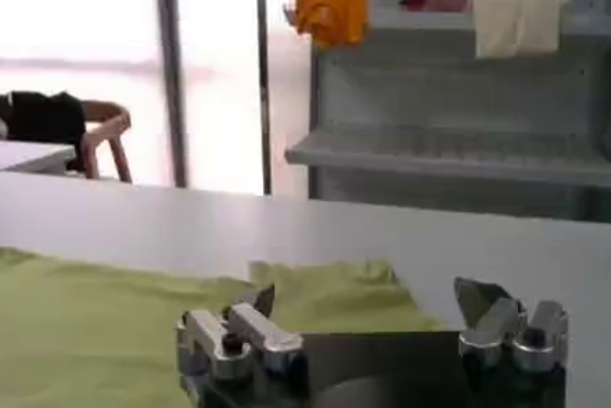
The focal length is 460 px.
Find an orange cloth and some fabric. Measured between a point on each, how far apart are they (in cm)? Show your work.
Orange cloth: pixel (331, 3), depth: about 112.0 cm
Fabric: pixel (516, 13), depth: about 106.4 cm
Difference in the image plane: about 43.5 cm
Depth difference = 112.0 - 106.4 = 5.6 cm
Total distance = sqrt(difference in the image plane^2 + depth difference^2) = sqrt(43.5^2 + 5.6^2) = 43.9 cm
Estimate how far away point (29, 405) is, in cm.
30.5
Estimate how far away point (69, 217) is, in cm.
62.2
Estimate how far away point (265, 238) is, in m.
0.579
